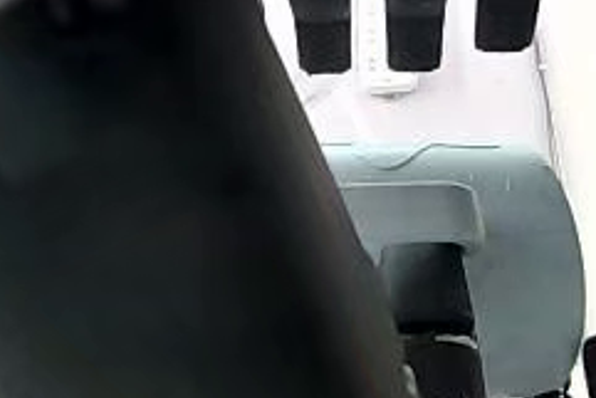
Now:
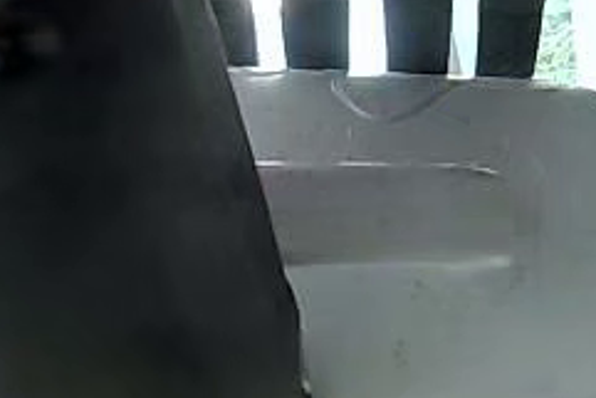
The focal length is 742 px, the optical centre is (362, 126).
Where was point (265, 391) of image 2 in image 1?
on the gripper
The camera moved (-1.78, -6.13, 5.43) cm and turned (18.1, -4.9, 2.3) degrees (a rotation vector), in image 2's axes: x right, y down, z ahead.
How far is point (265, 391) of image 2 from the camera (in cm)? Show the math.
Match in image 1: it moves with the camera, so can't triangulate
Depth ≈ 6.3 cm
